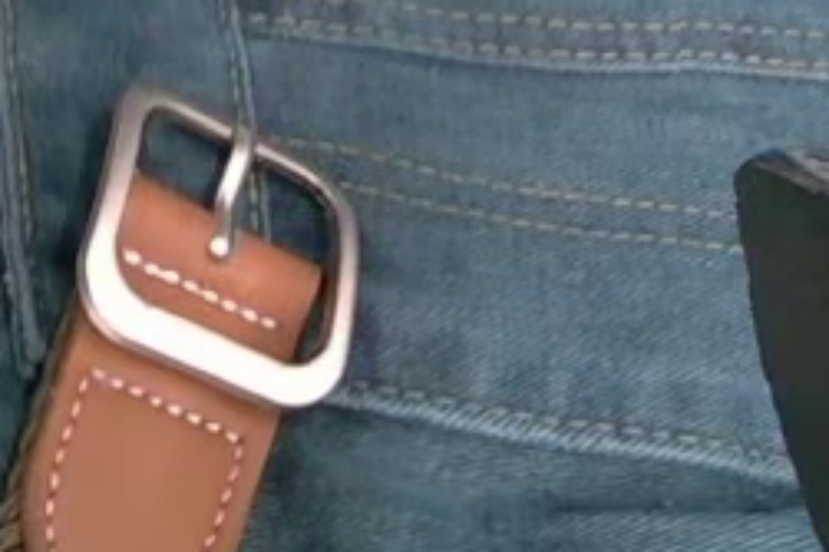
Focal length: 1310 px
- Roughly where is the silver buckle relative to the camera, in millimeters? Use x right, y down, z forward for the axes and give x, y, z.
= (5, 40, 180)
